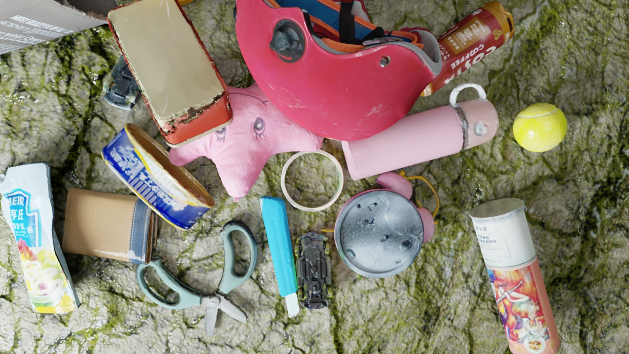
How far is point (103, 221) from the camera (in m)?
0.576
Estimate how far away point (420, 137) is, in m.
0.556
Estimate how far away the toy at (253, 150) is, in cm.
56.6
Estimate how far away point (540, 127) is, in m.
0.573
